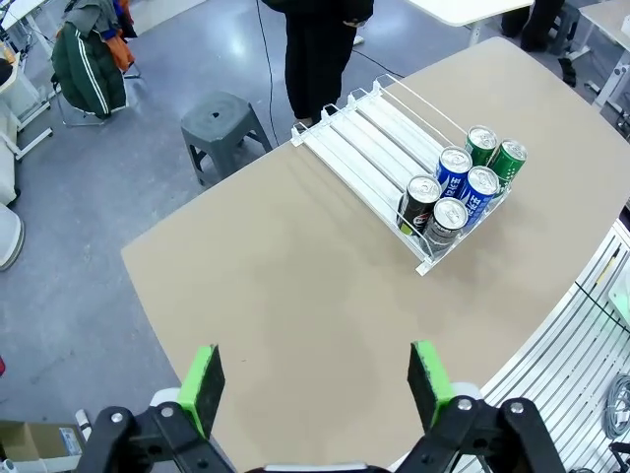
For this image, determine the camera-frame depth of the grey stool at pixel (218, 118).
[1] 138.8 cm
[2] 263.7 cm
[1] 138.8 cm
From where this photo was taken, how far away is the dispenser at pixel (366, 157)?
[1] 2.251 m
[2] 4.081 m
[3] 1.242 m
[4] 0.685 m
[4] 0.685 m
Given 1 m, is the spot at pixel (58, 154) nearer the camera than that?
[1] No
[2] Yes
[1] No
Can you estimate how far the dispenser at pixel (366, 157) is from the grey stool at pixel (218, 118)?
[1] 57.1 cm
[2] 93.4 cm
[2] 93.4 cm
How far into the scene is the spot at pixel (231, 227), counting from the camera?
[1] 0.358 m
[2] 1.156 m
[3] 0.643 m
[3] 0.643 m
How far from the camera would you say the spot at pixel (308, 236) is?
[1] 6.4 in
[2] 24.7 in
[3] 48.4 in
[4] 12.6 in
[2] 24.7 in
